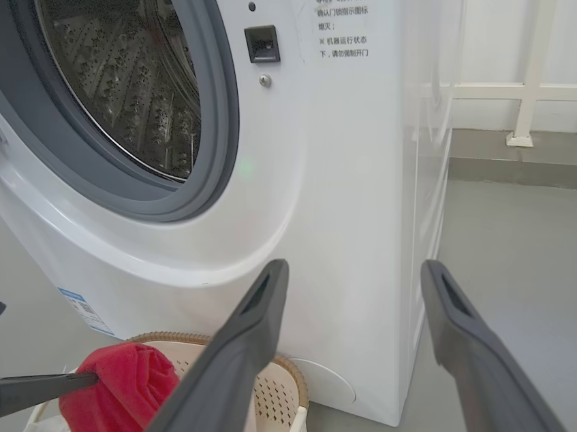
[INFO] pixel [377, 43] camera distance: 18.1 cm
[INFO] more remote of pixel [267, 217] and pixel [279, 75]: pixel [267, 217]
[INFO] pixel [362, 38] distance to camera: 18.4 cm
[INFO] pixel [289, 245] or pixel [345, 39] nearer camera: pixel [345, 39]
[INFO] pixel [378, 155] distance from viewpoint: 21.3 cm
